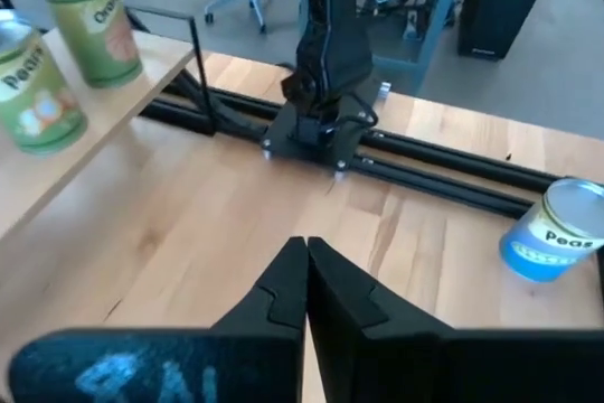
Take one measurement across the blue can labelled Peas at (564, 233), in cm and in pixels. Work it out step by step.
Actual span ≈ 6.9 cm
Opposite edges: (541, 198), (582, 259)
Apparent span = √((582 − 541)² + (259 − 198)²) = 73 px
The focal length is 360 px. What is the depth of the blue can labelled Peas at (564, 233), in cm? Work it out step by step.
Distance from the camera = focal length × actual span ÷ apparent span = 360 × 6.9 ÷ 73 = 34.0 cm
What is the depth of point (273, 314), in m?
0.06
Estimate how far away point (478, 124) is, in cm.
55.0
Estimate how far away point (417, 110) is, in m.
0.57
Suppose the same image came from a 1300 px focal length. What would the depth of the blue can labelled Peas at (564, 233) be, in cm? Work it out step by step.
Distance from the camera = focal length × actual span ÷ apparent span = 1300 × 6.9 ÷ 73 = 122.9 cm
